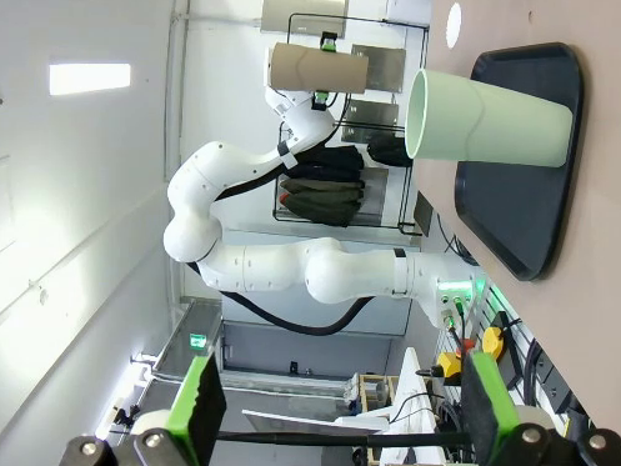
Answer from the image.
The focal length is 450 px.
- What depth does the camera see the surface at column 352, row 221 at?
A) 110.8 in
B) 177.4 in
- B)
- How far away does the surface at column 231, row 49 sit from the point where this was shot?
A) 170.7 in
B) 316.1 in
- A)
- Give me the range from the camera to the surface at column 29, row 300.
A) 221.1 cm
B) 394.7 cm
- A)
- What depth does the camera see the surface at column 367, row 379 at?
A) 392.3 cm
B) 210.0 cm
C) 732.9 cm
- A)
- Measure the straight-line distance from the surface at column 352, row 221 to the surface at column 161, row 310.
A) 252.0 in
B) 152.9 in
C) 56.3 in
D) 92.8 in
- D)
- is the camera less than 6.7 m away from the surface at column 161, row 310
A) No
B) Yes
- B)
